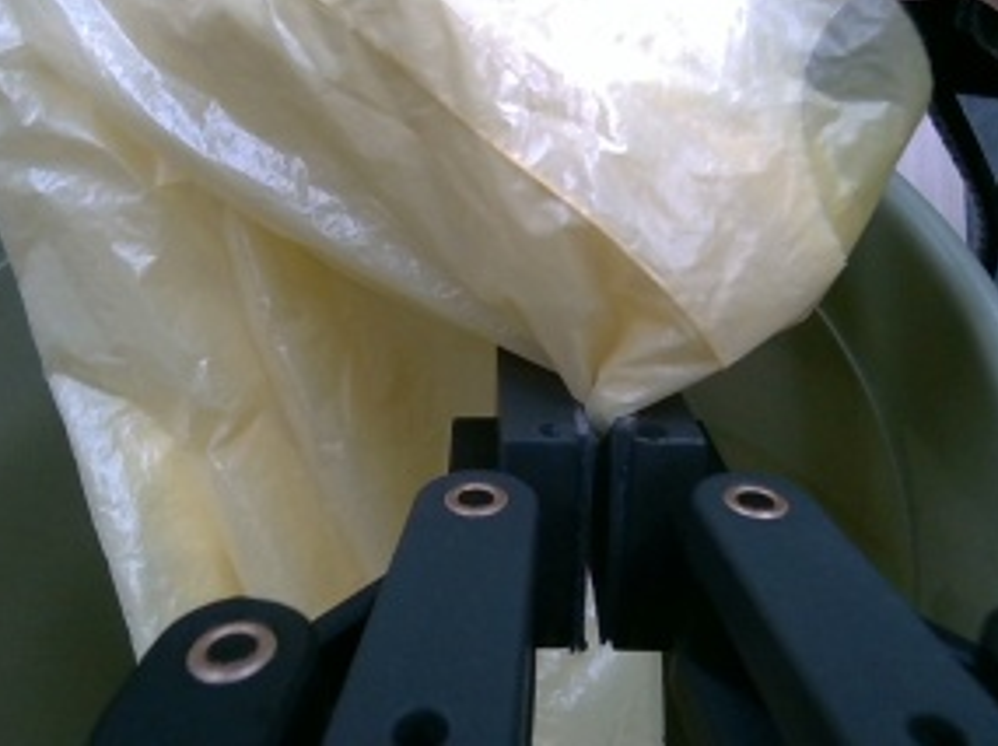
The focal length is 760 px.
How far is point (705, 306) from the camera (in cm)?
8.5
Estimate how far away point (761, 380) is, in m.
0.181
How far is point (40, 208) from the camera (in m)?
0.103
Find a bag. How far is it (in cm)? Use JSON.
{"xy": [425, 169], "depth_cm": 8.8}
